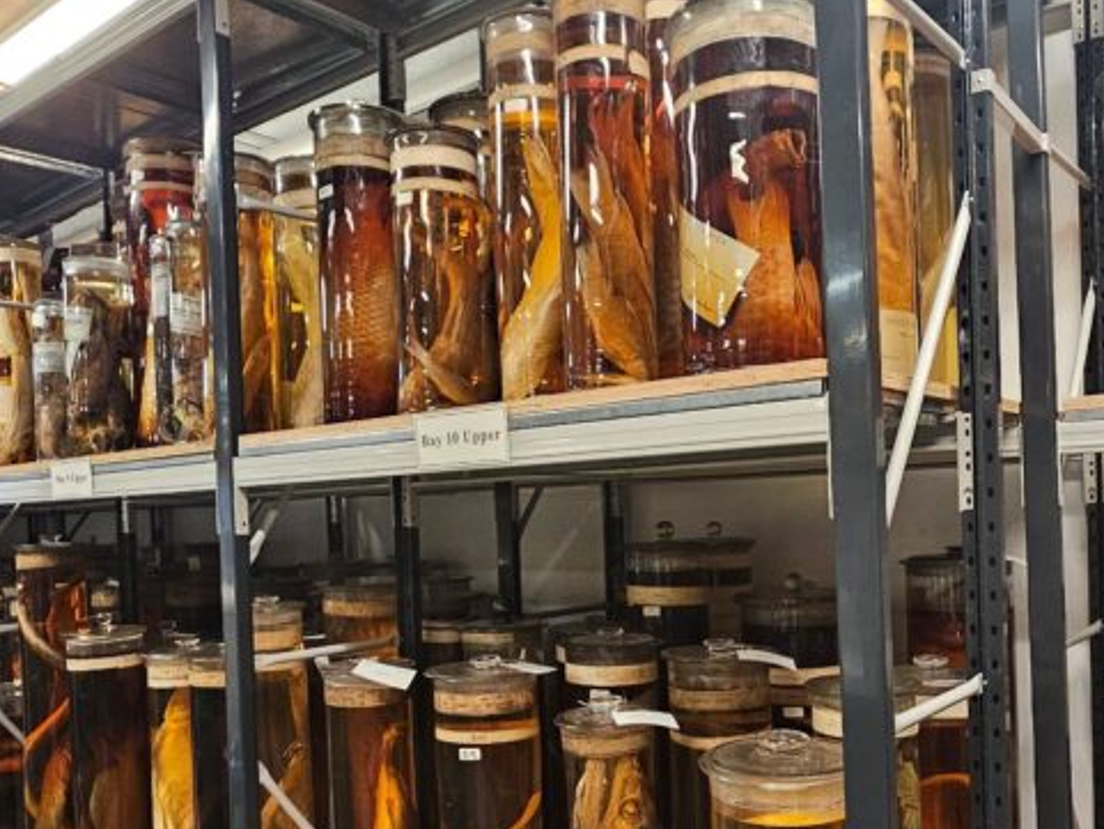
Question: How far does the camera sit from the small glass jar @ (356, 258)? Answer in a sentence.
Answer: From the look of it, the small glass jar @ (356, 258) is 1.49 m from the camera.

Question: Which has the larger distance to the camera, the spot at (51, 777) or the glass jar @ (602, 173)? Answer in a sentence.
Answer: Of the spot at (51, 777) and the glass jar @ (602, 173), the camera is farther from the spot at (51, 777).

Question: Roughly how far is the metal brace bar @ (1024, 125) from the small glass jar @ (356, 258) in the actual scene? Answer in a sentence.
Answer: A string stretched from the metal brace bar @ (1024, 125) to the small glass jar @ (356, 258) would measure 0.83 m.

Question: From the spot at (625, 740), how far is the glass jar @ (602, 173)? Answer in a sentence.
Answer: As the crow flies, the spot at (625, 740) to the glass jar @ (602, 173) is 0.63 m.

